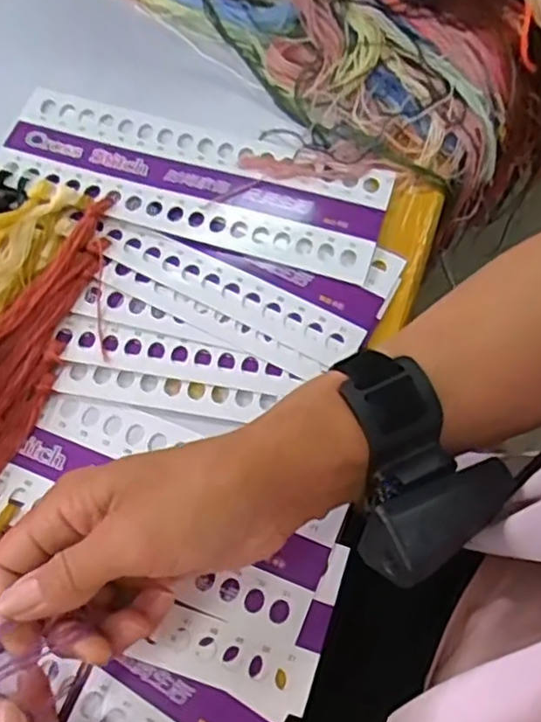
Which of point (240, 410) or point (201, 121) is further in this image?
point (201, 121)

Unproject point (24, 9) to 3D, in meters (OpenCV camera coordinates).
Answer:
(-0.176, -0.247, 0.514)

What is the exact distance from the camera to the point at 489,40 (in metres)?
0.462

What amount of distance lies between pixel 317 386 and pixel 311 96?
0.251 m

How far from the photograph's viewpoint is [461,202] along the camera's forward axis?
46.7 centimetres

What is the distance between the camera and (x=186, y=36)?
50.0 cm

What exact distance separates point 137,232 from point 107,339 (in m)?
0.074

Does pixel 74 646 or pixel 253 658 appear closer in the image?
pixel 74 646

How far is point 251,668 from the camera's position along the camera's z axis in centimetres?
31.3

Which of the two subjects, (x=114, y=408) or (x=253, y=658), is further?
(x=114, y=408)

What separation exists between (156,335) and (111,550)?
0.168 m

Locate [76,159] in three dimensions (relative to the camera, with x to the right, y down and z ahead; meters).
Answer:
(-0.124, -0.126, 0.448)

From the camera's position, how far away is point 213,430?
0.370 metres

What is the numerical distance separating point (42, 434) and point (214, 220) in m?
0.165

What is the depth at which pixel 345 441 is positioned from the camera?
0.280 m

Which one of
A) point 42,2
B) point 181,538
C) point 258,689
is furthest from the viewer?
point 42,2

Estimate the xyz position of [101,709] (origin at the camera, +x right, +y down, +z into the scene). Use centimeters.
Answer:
(-8.0, 16.5, 30.0)

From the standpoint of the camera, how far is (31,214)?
1.365 feet

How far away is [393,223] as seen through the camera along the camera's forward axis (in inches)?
16.98

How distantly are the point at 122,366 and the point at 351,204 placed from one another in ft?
0.568

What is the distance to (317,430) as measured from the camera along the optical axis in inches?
10.89

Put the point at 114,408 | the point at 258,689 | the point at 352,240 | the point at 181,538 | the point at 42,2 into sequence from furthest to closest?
the point at 42,2 → the point at 352,240 → the point at 114,408 → the point at 258,689 → the point at 181,538

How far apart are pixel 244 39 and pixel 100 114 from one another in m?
0.111
